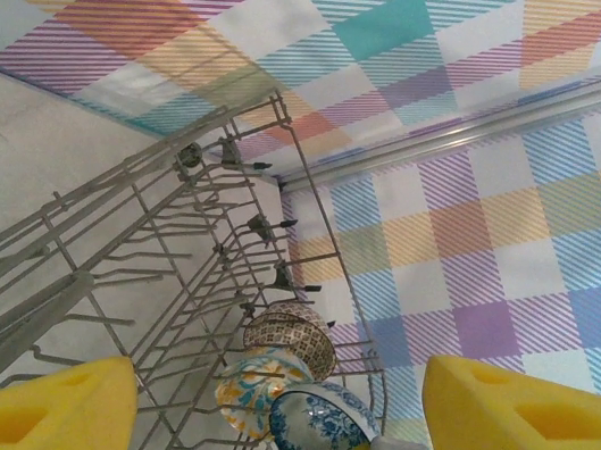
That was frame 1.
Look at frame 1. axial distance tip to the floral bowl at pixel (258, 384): 26.2 cm
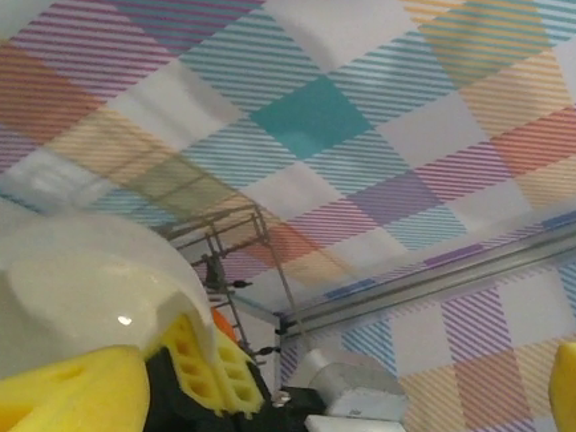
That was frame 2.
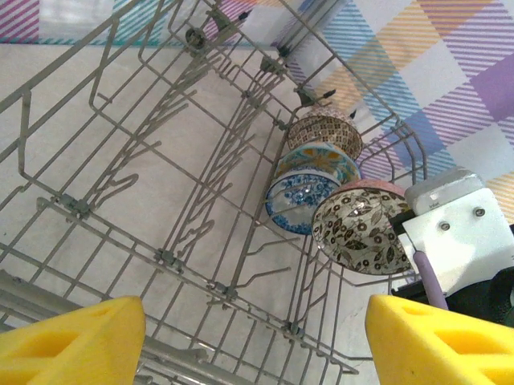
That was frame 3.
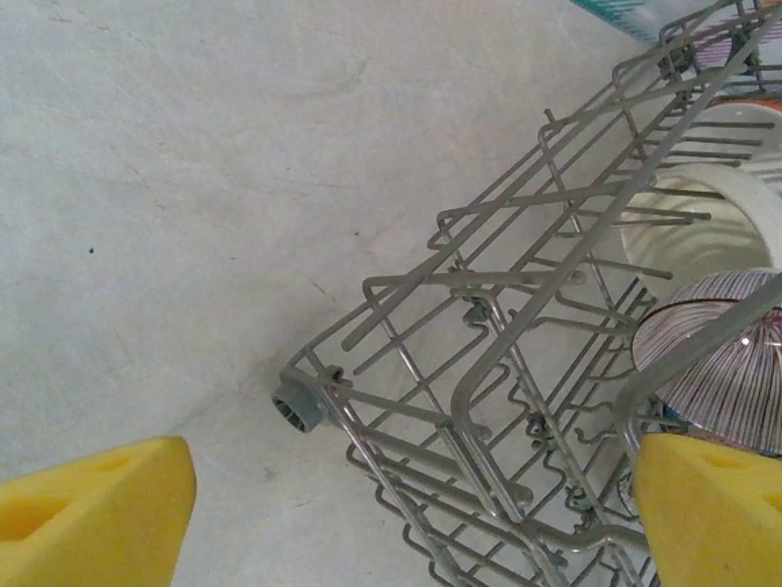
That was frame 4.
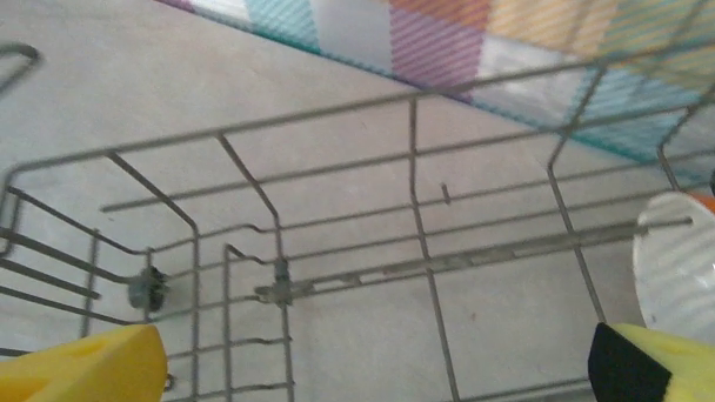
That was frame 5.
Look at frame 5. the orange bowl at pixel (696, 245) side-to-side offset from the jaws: right by 19.5 cm
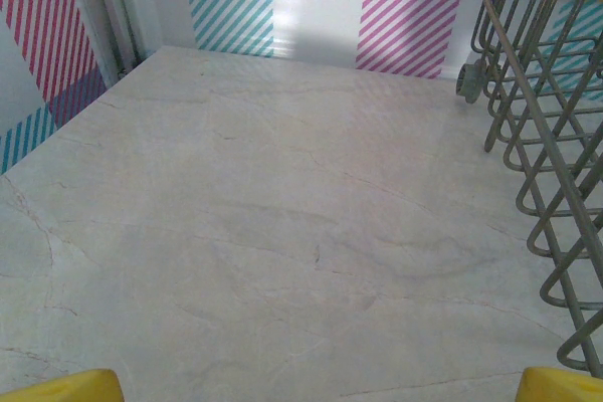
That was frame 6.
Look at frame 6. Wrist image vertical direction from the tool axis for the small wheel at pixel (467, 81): up
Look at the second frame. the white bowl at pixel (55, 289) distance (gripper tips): 21.2 cm
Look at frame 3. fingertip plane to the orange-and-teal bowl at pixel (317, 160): 33.7 cm
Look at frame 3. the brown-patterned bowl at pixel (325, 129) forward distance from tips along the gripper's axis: 39.3 cm
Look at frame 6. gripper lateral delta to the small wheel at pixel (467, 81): right by 13.2 cm
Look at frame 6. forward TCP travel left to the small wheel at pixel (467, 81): 30.0 cm
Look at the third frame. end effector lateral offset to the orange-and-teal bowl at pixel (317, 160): right by 8.9 cm
